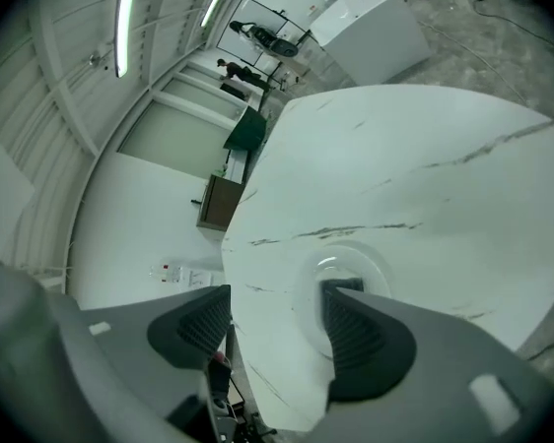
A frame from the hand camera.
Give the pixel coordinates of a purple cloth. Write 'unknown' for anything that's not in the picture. unknown
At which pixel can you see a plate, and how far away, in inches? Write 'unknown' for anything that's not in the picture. (x=361, y=260), 7 inches
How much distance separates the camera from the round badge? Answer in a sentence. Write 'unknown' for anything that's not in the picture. unknown
